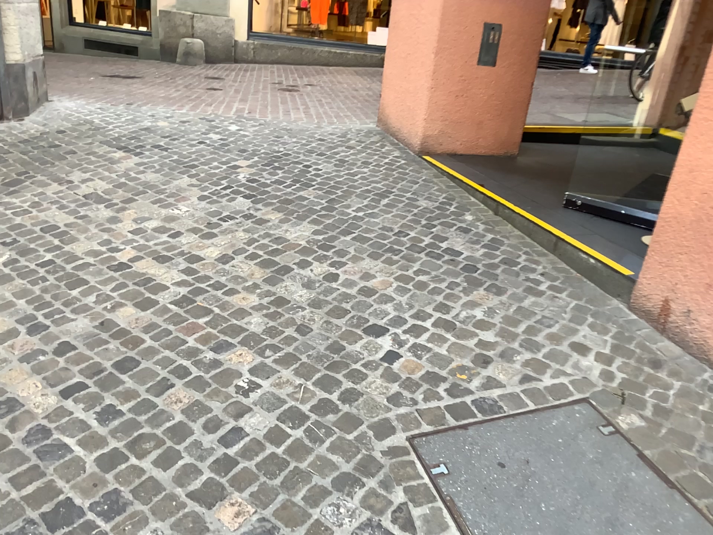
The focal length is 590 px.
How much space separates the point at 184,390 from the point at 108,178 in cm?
237

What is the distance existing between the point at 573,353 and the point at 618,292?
0.66 metres

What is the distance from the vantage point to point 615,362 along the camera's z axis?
2.38 meters

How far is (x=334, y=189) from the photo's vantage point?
13.0 ft

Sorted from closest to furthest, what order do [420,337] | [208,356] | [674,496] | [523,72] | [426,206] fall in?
[674,496], [208,356], [420,337], [426,206], [523,72]

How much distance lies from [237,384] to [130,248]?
1303 mm

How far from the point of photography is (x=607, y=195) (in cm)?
390

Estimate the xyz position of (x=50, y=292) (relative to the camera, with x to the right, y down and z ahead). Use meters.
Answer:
(-1.36, 0.11, 2.68)

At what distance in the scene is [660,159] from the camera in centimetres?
438

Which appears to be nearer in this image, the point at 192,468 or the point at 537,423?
the point at 192,468

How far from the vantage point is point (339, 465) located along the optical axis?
1.84m

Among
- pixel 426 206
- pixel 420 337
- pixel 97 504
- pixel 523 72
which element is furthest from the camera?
pixel 523 72

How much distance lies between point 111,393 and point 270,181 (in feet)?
7.31

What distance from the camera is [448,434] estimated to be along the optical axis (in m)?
1.98

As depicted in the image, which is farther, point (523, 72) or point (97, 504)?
point (523, 72)

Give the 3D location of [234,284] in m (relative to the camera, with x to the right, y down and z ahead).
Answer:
(-0.56, 0.08, 2.81)

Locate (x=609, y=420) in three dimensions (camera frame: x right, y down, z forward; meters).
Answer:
(0.91, 0.54, 2.07)

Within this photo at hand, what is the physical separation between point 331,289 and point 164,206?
4.55 feet

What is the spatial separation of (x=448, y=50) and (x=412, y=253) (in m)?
2.08

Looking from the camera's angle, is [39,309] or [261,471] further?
[39,309]

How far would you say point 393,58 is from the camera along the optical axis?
493 centimetres

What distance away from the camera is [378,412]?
2059mm

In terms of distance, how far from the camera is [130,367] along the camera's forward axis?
2.22 m
